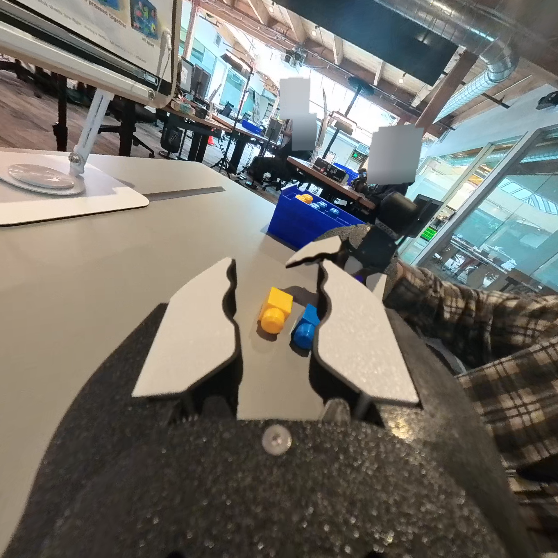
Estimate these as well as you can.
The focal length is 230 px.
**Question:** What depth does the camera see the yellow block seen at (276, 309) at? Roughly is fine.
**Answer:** The distance between the lens and the yellow block seen at (276, 309) is 28 centimeters.

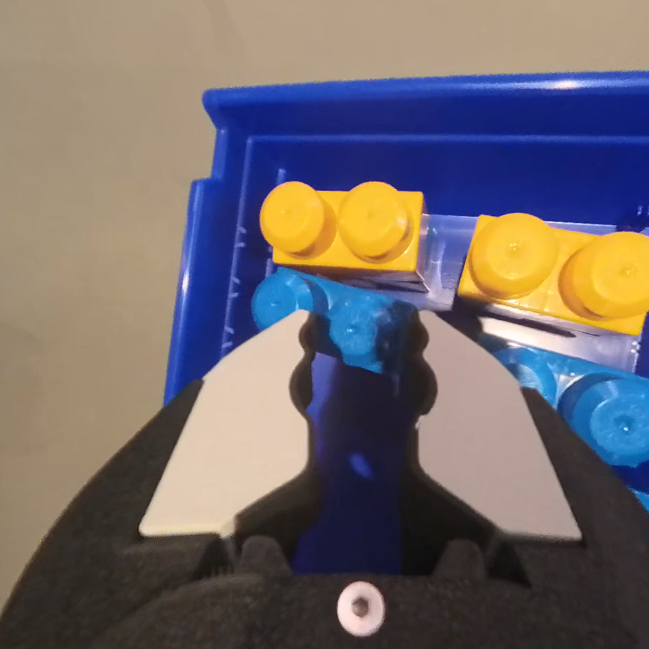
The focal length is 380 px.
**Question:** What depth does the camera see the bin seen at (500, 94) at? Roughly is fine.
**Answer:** The distance between the lens and the bin seen at (500, 94) is 12 centimeters.

